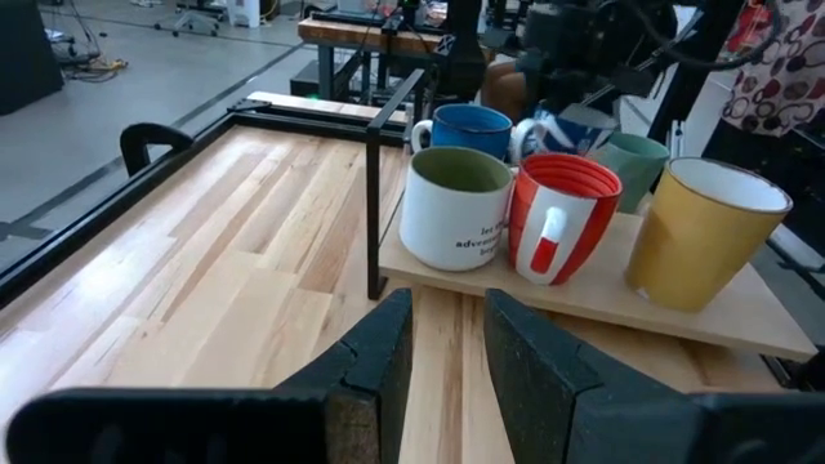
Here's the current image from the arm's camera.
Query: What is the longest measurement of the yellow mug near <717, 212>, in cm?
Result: 13.3 centimetres.
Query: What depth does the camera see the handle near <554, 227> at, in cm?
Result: 32.6 centimetres.
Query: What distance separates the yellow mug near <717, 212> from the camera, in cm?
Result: 32.0 centimetres.
